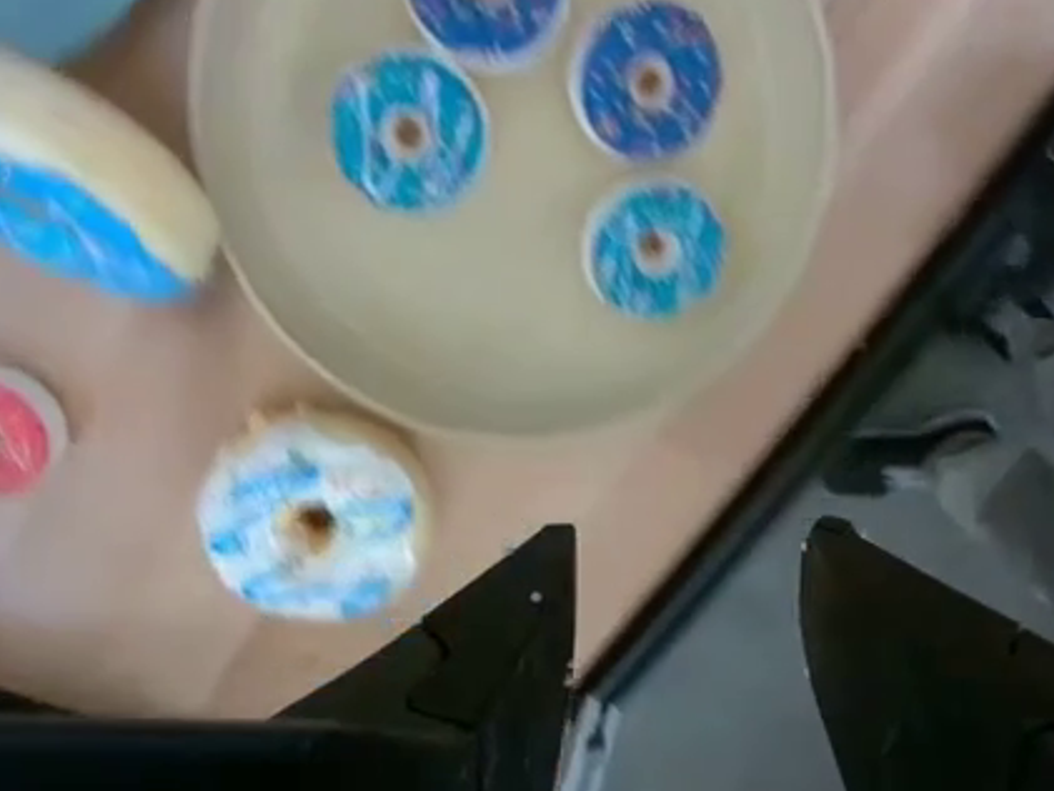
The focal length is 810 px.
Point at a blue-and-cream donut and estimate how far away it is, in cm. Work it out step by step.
Pixel: (411, 121)
Endpoints: (331, 133), (489, 133)
Apparent span = 489 - 331 = 158 px
True span ≈ 4.7 cm
Depth = focal length · true span / apparent span = 810 · 4.7 / 158 = 24.1 cm
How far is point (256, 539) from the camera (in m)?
0.29
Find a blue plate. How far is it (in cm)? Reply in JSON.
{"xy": [38, 6], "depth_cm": 23.0}
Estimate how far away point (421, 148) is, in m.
0.25
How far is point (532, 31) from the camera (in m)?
0.24
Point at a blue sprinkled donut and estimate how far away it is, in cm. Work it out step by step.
Pixel: (644, 71)
Endpoints: (623, 9), (672, 156)
Apparent span = √((672 - 623)² + (156 - 9)²) = 155 px
True span ≈ 4.6 cm
Depth = focal length · true span / apparent span = 810 · 4.6 / 155 = 24.0 cm
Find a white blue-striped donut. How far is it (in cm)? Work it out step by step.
Pixel: (311, 504)
Endpoints: (201, 500), (424, 534)
Apparent span = √((424 - 201)² + (534 - 500)²) = 226 px
True span ≈ 7.8 cm
Depth = focal length · true span / apparent span = 810 · 7.8 / 226 = 28.0 cm
